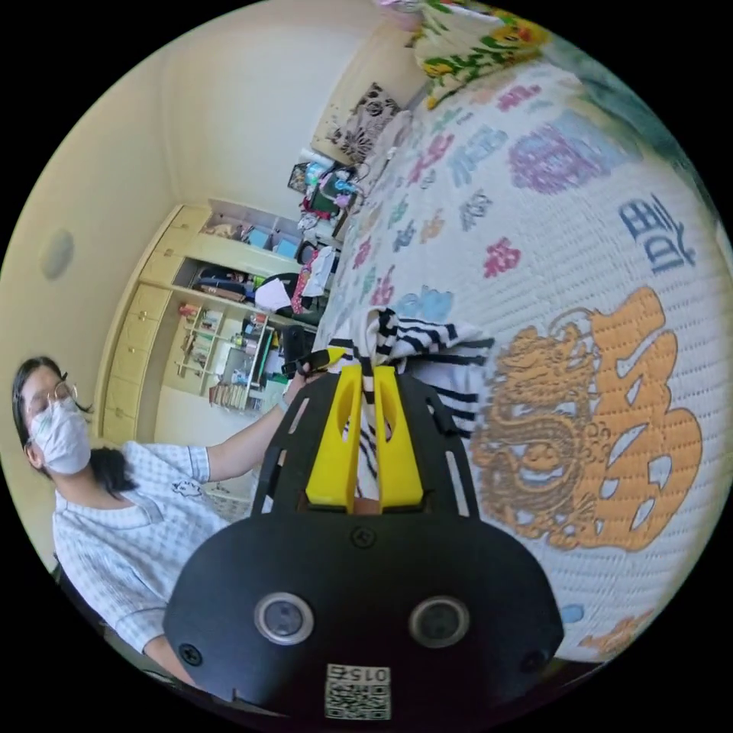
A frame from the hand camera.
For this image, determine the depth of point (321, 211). 1.755 m, roughly.
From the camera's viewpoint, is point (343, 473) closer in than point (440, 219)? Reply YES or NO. YES
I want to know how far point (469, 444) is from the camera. Close to 0.175 m.
